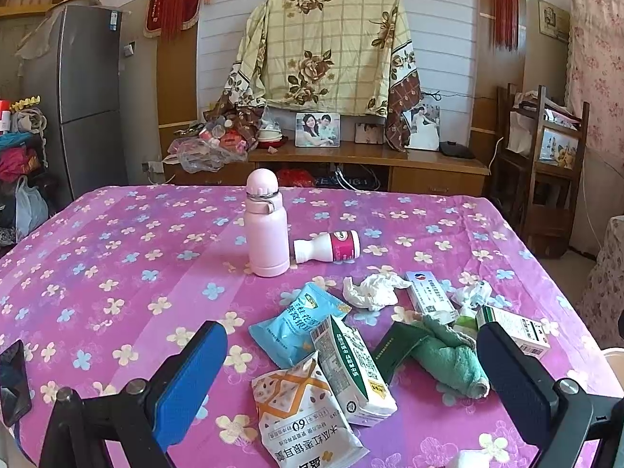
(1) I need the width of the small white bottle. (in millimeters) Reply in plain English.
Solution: Measured across, the small white bottle comes to 50 mm.
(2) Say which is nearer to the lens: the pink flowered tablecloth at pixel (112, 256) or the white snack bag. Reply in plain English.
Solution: In the comparison between the pink flowered tablecloth and the white snack bag, the closer to the camera is the white snack bag.
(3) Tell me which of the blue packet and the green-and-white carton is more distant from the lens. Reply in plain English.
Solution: As for the blue packet and the green-and-white carton, the farther away is the blue packet.
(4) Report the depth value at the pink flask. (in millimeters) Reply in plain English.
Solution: The distance between the camera and the pink flask comes out to 418 mm.
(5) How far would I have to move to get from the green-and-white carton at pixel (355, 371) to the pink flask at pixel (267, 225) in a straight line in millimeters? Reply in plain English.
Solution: From the green-and-white carton to the pink flask it is 253 mm.
